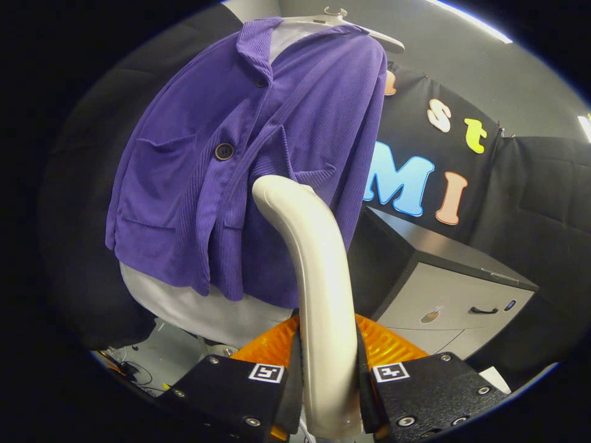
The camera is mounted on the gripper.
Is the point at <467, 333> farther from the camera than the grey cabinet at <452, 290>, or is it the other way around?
The point at <467, 333>
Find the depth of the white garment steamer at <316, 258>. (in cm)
11.3 centimeters
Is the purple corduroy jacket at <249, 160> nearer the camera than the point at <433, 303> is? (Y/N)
Y
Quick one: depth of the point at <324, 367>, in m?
0.077 meters
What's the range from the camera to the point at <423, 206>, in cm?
79.7 centimeters
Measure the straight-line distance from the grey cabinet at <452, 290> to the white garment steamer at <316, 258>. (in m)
0.278 meters
